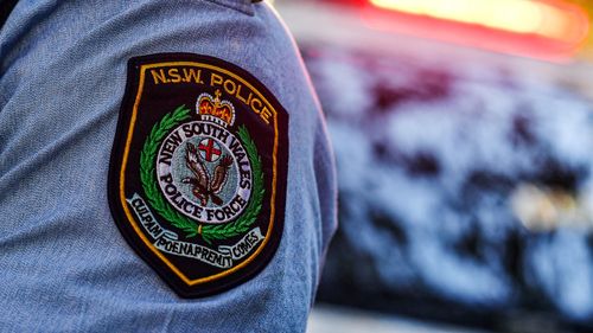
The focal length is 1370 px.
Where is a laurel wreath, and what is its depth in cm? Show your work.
Position in the image: (180, 217)
Edges: (145, 142), (250, 224)
Size in pixels = sqrt((250 - 145)**2 + (224 - 142)**2) = 133 px
Actual size ~ 5.6 cm
Distance from the camera = focal length * actual size / size in pixels = 1370 * 5.6 / 133 = 57.7 cm
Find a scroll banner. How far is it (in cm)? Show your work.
Position in the image: (187, 248)
Edges: (126, 199), (246, 255)
Size in pixels = sqrt((246 - 126)**2 + (255 - 199)**2) = 132 px
Actual size ~ 5.5 cm
Distance from the camera = focal length * actual size / size in pixels = 1370 * 5.5 / 132 = 57.1 cm
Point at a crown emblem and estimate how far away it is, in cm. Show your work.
Position in the image: (215, 109)
Edges: (198, 98), (234, 120)
Size in pixels = sqrt((234 - 198)**2 + (120 - 98)**2) = 42 px
Actual size ~ 1.8 cm
Distance from the camera = focal length * actual size / size in pixels = 1370 * 1.8 / 42 = 58.7 cm
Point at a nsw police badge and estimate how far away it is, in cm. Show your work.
Position in the image: (198, 170)
Edges: (186, 53), (212, 293)
Size in pixels = sqrt((212 - 186)**2 + (293 - 53)**2) = 241 px
Actual size ~ 10.3 cm
Distance from the camera = focal length * actual size / size in pixels = 1370 * 10.3 / 241 = 58.6 cm
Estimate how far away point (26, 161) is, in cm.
57.1
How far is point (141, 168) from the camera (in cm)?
57.0
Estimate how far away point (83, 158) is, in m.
0.572
